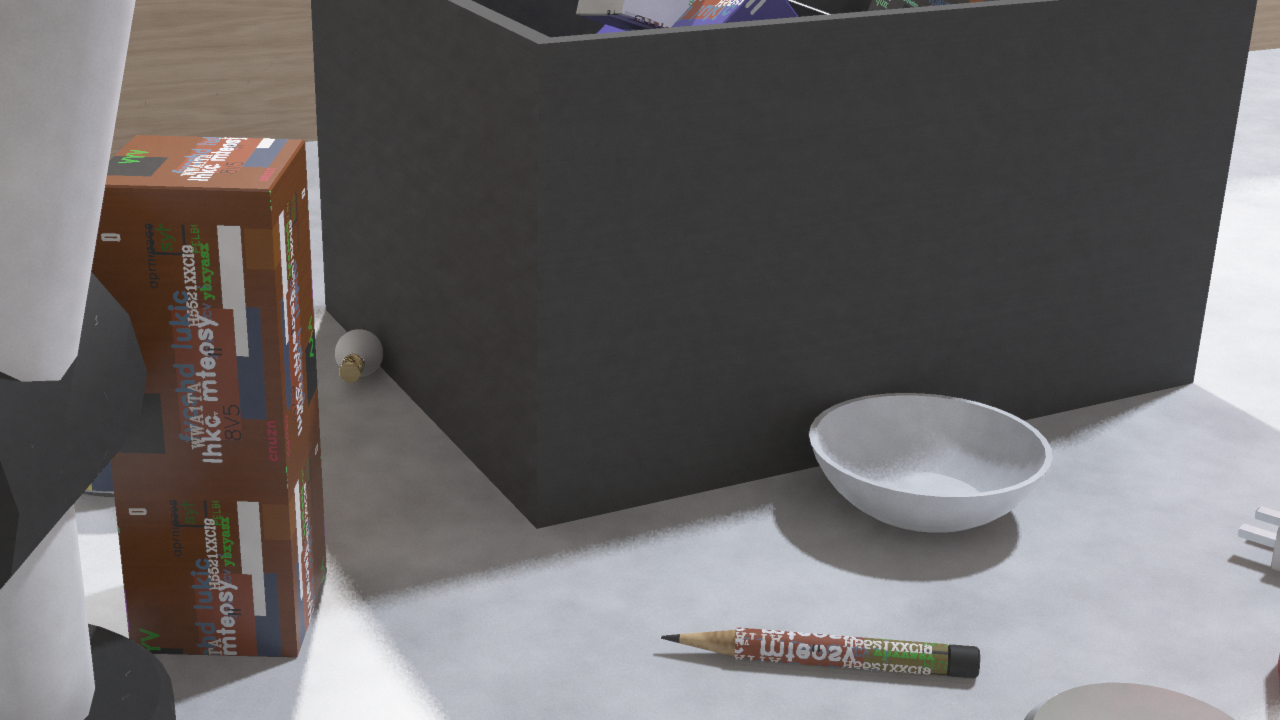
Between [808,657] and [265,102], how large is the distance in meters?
0.810

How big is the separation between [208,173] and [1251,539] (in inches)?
18.63

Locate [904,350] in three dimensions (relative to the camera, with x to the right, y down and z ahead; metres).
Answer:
(0.130, -0.005, 0.833)

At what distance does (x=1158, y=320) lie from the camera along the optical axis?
2.989ft

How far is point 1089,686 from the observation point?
0.598 meters

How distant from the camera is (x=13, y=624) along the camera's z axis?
526 mm

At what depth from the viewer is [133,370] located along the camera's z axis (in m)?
0.561

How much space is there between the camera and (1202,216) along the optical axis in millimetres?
898

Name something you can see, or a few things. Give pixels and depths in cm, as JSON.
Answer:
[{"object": "bowl", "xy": [929, 459], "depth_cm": 82.5}, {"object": "marker", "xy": [838, 651], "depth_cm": 66.1}]

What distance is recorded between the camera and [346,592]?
2.332ft

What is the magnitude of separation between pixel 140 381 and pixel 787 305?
12.80 inches

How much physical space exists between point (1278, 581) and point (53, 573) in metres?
0.507

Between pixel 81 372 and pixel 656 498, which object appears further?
pixel 656 498

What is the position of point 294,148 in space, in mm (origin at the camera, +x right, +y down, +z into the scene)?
(-130, -79, 638)

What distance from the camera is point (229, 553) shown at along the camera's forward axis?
0.646 meters

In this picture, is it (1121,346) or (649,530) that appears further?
(1121,346)

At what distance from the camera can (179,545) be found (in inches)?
25.37

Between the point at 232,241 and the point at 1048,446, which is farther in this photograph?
the point at 1048,446
